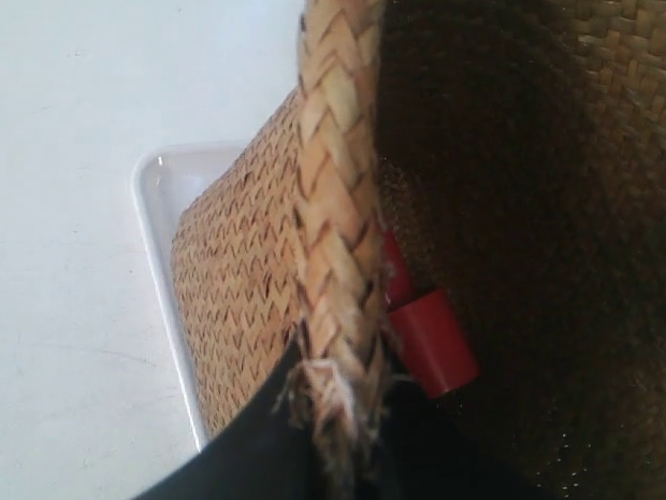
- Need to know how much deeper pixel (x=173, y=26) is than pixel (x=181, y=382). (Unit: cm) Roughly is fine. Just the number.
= 9
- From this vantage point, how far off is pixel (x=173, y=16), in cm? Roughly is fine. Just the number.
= 42
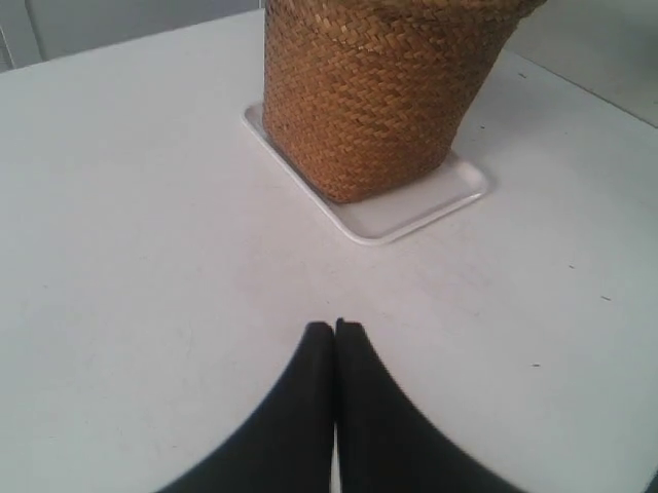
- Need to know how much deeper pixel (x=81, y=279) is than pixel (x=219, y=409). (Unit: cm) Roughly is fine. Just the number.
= 7
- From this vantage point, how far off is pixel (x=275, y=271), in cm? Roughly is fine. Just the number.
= 45
